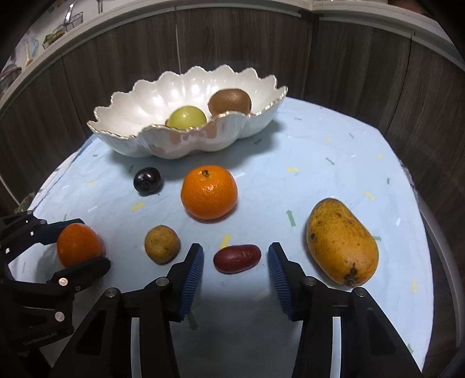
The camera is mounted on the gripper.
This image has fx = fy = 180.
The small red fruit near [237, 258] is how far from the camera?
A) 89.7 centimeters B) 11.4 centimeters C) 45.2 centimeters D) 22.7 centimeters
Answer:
B
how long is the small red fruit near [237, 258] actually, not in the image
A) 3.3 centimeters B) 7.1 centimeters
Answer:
A
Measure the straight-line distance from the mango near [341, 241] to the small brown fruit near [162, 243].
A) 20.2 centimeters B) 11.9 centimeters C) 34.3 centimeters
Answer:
B
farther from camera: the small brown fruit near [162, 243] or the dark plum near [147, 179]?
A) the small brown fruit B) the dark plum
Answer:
B
